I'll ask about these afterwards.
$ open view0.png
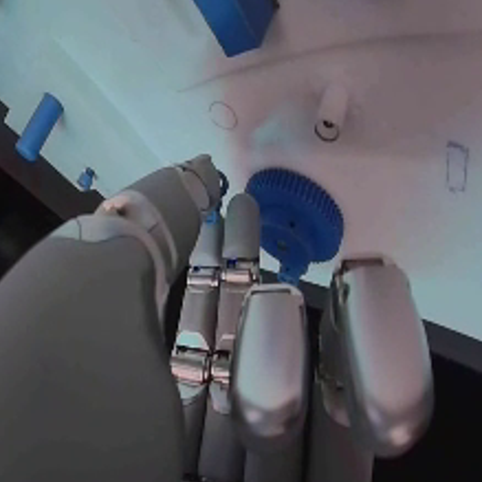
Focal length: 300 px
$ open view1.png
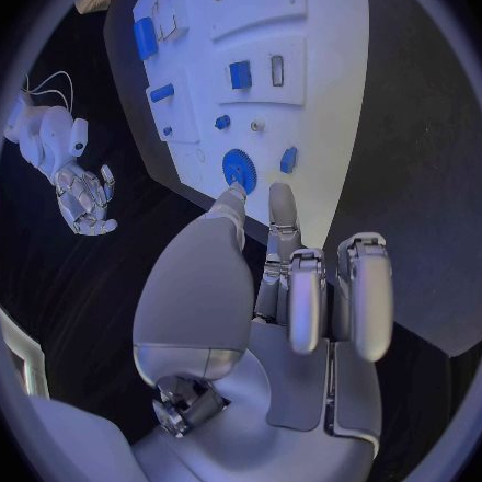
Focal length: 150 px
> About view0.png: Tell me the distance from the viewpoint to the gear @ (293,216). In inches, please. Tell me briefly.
Maybe 6.5 inches.
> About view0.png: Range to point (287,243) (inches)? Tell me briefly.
Point (287,243) sits about 6.8 inches away.
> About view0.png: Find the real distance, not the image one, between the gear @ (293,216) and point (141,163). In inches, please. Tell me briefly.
The distance is about 4.3 inches.
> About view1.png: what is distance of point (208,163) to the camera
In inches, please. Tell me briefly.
About 10.2 inches from the camera.
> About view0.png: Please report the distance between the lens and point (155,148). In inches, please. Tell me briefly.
Estimated at 7.7 inches.
